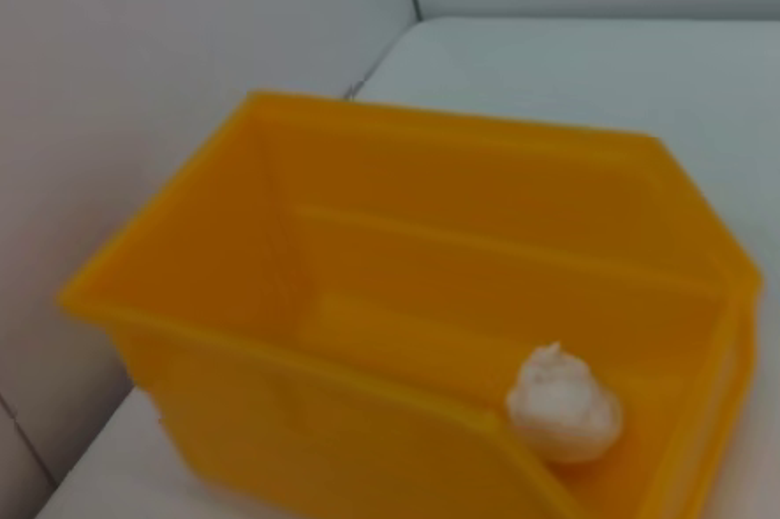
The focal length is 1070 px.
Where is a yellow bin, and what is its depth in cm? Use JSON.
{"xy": [330, 298], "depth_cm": 51.9}
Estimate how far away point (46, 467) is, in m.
0.508
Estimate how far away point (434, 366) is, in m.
0.477
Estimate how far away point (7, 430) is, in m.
0.486
